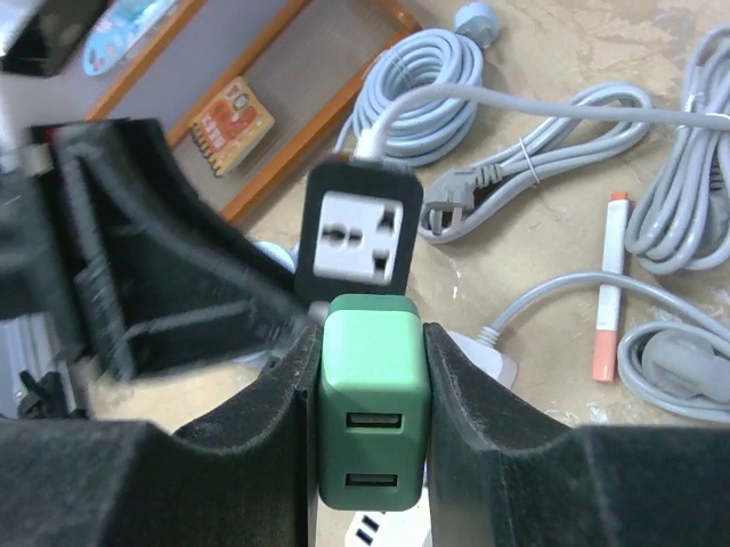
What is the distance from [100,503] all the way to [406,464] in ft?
0.280

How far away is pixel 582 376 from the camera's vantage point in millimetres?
303

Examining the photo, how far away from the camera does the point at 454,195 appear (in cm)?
33.7

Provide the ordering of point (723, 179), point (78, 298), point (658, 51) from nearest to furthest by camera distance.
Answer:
point (78, 298) < point (723, 179) < point (658, 51)

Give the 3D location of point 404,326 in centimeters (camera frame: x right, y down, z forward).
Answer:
(1.0, 1.3, 12.3)

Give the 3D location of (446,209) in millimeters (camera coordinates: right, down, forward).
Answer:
(58, -46, 351)

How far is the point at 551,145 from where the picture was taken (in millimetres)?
337

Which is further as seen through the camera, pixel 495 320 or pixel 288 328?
pixel 495 320

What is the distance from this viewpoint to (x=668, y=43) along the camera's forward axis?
1.118 ft

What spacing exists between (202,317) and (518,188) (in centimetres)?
23.7

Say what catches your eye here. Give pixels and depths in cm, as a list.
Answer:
- orange-tipped marker (609,285): 30.4 cm
- green two-port USB plug (372,399): 10.5 cm

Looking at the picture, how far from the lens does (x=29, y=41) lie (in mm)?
172

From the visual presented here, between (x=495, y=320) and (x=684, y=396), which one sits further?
(x=495, y=320)

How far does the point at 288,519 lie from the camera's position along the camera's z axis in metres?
0.085

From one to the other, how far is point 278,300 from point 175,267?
0.043 metres

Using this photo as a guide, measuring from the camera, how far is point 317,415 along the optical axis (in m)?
0.110

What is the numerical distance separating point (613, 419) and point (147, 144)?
11.46 inches

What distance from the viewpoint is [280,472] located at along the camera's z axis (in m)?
0.078
